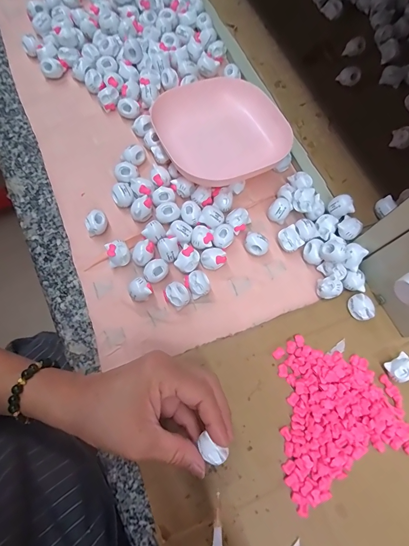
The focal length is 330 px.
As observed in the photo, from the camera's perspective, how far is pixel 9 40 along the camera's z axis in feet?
1.416

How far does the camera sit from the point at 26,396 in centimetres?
25.8

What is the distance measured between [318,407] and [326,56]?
43.0 cm

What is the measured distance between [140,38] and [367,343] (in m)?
0.444

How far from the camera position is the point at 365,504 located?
287 millimetres

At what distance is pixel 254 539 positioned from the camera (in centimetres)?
27.4

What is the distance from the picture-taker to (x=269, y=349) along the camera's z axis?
1.033ft

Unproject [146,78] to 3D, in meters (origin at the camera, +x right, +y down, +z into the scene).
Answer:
(-0.070, -0.235, 0.397)

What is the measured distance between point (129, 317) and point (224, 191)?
0.539ft

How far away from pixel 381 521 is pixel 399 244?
9.45 inches

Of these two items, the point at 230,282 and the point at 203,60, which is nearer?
the point at 230,282

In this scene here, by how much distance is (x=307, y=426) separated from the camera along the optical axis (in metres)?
0.291

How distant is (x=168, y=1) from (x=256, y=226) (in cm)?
33.3

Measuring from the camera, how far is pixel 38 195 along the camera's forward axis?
361 millimetres

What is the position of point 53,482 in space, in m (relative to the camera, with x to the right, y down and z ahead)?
(-0.134, 0.186, 0.292)

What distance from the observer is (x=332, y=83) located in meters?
0.416

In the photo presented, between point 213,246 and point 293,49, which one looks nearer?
point 213,246

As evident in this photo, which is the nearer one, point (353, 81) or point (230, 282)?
point (230, 282)

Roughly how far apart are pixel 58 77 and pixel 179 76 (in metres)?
0.150

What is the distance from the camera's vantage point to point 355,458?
0.291 meters

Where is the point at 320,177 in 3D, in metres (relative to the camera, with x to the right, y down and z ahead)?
(0.131, -0.108, 0.371)
